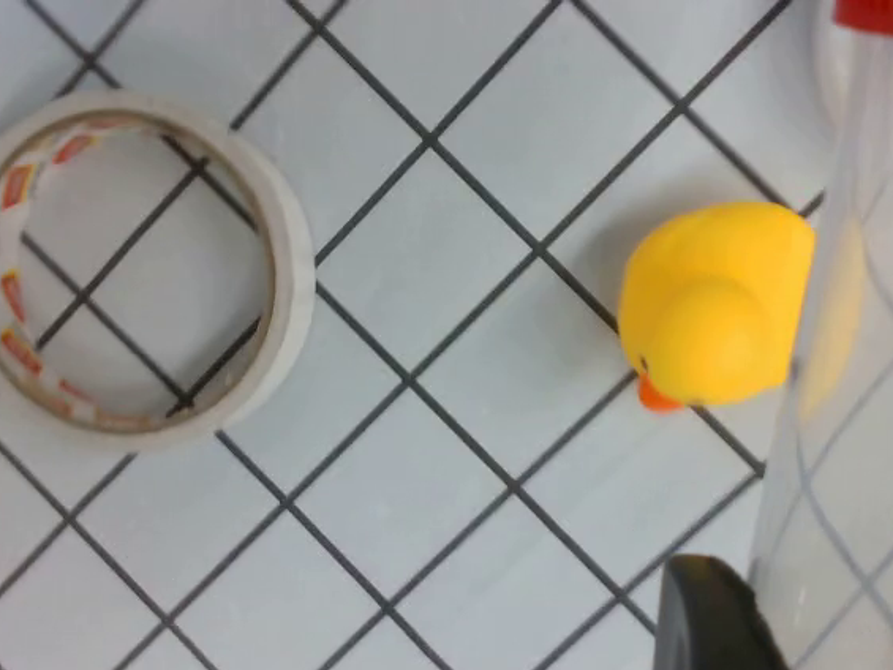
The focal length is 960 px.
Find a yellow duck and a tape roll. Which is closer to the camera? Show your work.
Yellow duck: pixel (718, 277), depth ≈ 21.2 cm
Tape roll: pixel (26, 158), depth ≈ 24.8 cm
Depths: 21.2 < 24.8
Answer: yellow duck
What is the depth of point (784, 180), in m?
0.238
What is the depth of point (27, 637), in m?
0.274
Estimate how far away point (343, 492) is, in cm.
26.1
